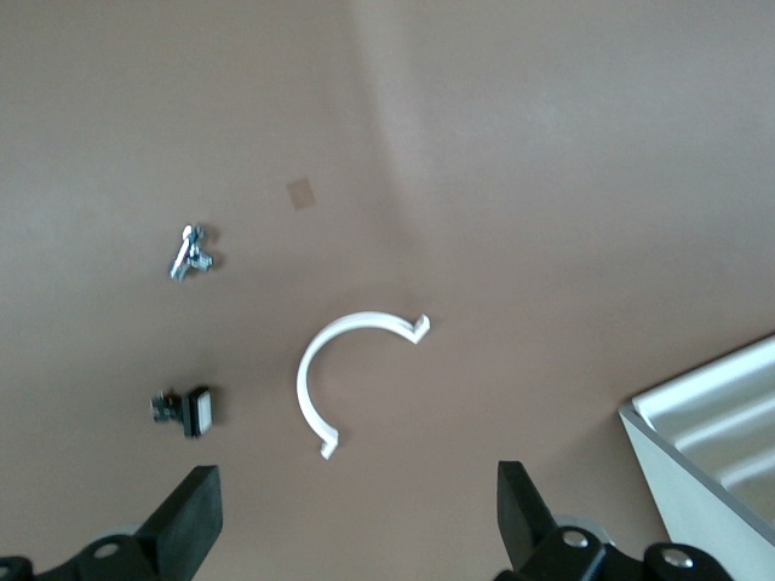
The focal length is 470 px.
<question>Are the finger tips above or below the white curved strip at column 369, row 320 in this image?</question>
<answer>Below</answer>
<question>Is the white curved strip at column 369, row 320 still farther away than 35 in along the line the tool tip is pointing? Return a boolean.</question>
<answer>False</answer>
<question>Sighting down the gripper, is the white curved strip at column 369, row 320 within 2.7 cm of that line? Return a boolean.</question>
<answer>True</answer>
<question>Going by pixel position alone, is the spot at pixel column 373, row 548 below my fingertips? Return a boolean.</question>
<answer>True</answer>
